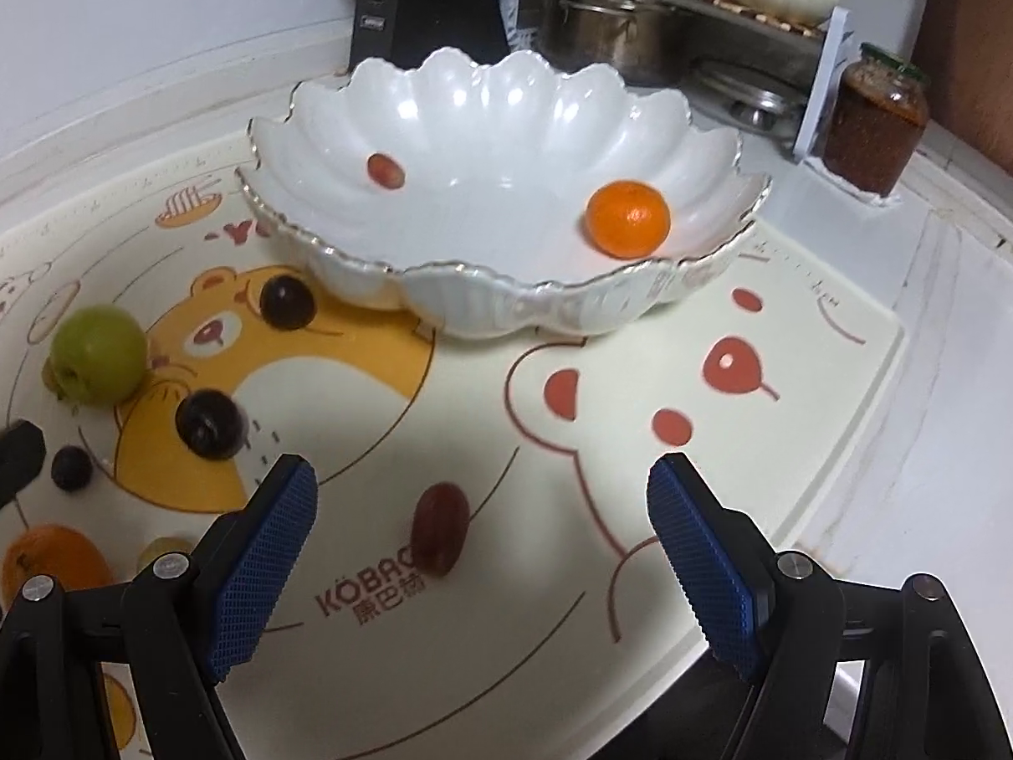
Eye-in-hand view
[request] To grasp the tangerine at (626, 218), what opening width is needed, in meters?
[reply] 0.048m
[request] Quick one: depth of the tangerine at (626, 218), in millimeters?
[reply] 261mm
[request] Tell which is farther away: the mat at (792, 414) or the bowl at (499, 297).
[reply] the mat
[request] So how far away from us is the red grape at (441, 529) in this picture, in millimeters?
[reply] 162mm
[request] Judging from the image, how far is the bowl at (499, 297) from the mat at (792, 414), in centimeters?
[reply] 16.1cm
